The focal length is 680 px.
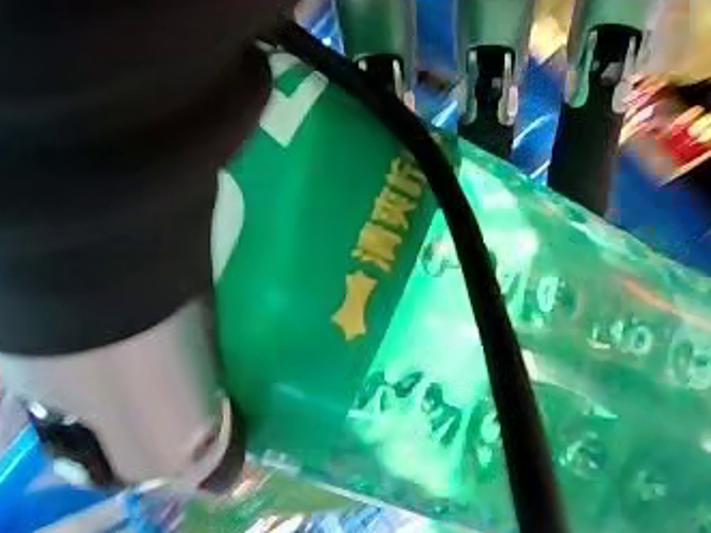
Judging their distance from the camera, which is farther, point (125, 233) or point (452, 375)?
point (452, 375)

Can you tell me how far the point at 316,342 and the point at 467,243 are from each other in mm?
33

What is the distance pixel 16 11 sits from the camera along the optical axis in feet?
0.154

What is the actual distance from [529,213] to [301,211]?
0.142ft

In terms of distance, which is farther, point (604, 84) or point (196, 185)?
point (604, 84)

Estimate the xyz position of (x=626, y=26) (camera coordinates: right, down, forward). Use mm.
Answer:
(56, -50, 140)

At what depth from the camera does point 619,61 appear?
5.86 inches

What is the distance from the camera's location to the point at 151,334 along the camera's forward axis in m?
0.078

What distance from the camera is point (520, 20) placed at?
5.79 inches

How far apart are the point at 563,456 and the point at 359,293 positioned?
4.8 cm

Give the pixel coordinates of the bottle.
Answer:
(651, 396)

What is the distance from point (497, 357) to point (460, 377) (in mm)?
35

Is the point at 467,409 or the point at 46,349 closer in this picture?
the point at 46,349

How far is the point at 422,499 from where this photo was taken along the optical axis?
0.399 feet

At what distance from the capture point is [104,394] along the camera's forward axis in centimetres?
8.2

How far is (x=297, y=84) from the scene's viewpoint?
0.113m

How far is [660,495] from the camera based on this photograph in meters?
0.124

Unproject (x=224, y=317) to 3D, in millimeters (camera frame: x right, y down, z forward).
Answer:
(-21, 8, 109)
